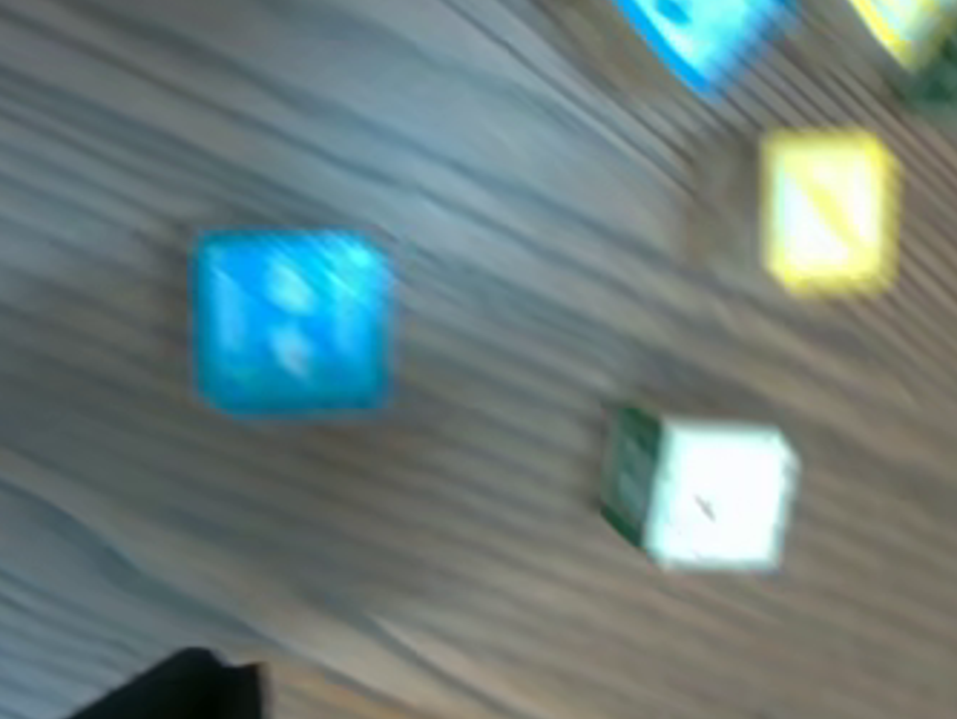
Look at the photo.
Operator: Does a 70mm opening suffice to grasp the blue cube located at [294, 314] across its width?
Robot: yes
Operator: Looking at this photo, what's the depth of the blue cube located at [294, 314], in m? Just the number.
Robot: 0.165
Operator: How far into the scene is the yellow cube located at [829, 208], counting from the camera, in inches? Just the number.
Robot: 8.0
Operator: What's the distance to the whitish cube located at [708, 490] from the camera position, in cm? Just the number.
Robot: 20.6
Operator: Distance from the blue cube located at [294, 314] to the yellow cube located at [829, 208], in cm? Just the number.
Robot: 11.3
